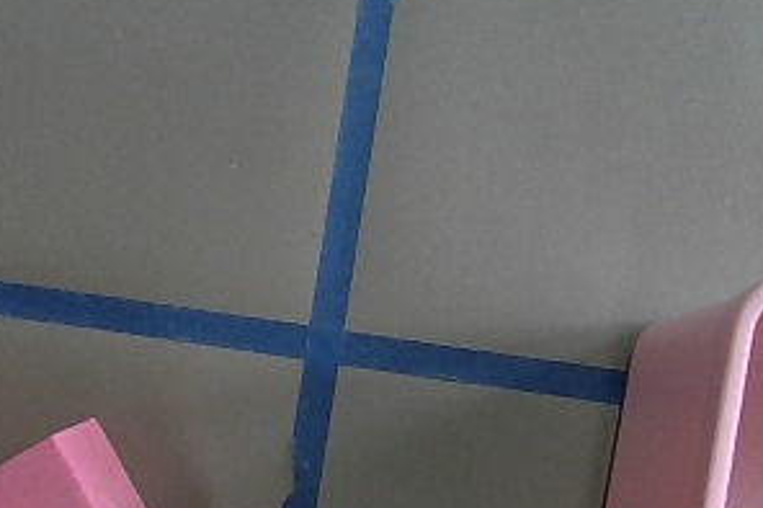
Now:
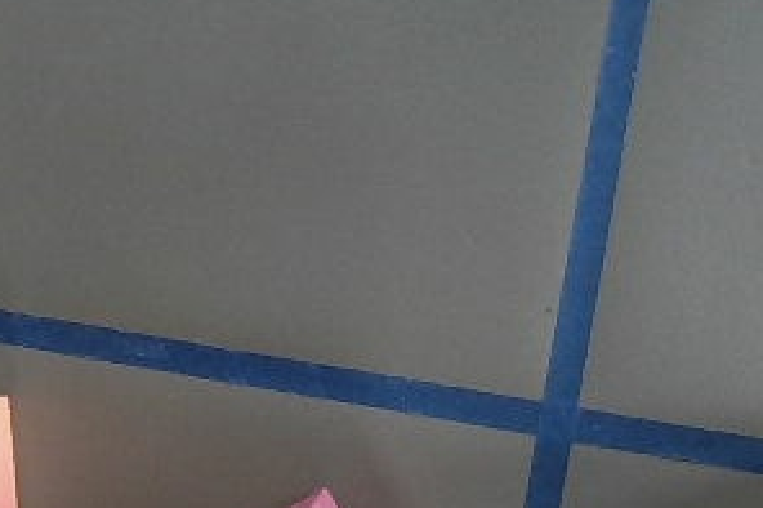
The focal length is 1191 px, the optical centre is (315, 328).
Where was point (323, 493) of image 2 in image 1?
[90, 422]
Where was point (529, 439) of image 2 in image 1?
[298, 364]
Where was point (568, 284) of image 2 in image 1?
[332, 209]
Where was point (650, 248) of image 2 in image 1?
[411, 172]
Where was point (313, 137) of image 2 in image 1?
[74, 62]
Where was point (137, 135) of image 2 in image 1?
out of view
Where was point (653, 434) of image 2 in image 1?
[417, 355]
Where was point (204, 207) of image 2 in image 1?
out of view
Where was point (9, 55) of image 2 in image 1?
out of view
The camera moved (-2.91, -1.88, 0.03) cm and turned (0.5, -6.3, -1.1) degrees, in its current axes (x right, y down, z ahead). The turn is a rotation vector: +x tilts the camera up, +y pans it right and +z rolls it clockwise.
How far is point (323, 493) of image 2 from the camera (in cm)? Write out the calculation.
Same point in image 1: (90, 422)
Lens distortion: small
Corrected for the turn = (90, 422) rotated by (-0.5, 6.3, 1.1) degrees = (221, 428)
Disparity in x = 221 - 323 = -102 px
Pixels from centre = 221 - 315 = -94 px
Depth = (focal length * move right - pixels from centre * move ahead) / disparity = (1191 * (-2.91) - (-94) * 0.03) / (-102) = (-3465.81 - (-2.82)) / (-102) = -3462.99 / (-102) = 34.0 cm
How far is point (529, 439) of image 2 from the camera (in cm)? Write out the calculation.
Same point in image 1: (298, 364)
Lens distortion: small
Corrected for the turn = (298, 364) rotated by (-0.5, 6.3, 1.1) degrees = (429, 376)
Disparity in x = 429 - 529 = -100 px
Pixels from centre = 429 - 315 = 114 px
Depth = (focal length * move right - pixels from centre * move ahead) / disparity = (1191 * (-2.91) - 114 * 0.03) / (-100) = (-3465.81 - 3.42) / (-100) = -3469.23 / (-100) = 34.7 cm
